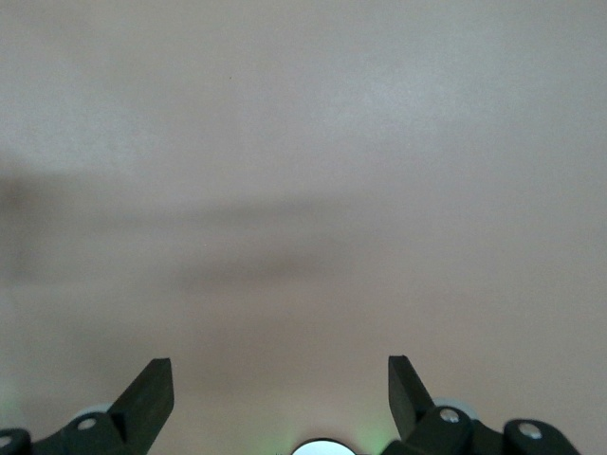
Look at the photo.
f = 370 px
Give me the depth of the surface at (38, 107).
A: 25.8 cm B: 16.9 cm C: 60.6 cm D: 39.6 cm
C
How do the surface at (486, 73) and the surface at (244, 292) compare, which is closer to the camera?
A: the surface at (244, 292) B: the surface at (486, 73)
B
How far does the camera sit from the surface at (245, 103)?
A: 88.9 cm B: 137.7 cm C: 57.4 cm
C
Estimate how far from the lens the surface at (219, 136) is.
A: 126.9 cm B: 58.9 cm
B
